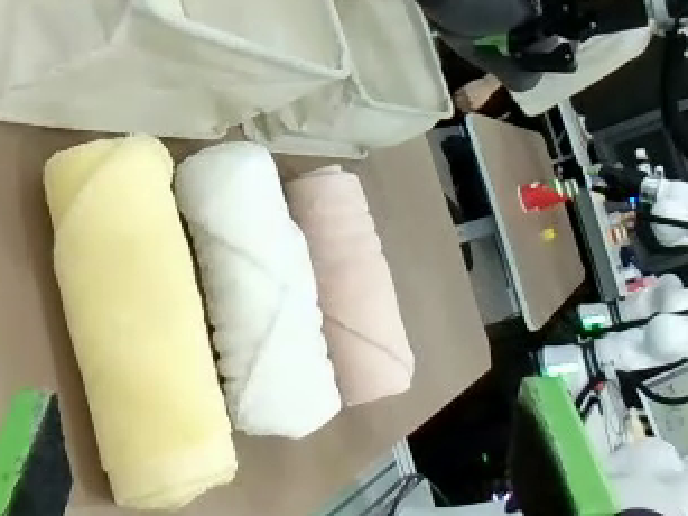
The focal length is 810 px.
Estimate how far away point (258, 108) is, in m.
0.629
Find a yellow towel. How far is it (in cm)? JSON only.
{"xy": [124, 256], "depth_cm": 44.1}
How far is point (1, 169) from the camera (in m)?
0.458
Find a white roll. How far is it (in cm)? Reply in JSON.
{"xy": [263, 306], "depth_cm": 54.9}
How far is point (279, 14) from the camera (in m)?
0.661
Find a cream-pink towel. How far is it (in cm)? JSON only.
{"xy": [366, 339], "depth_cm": 68.8}
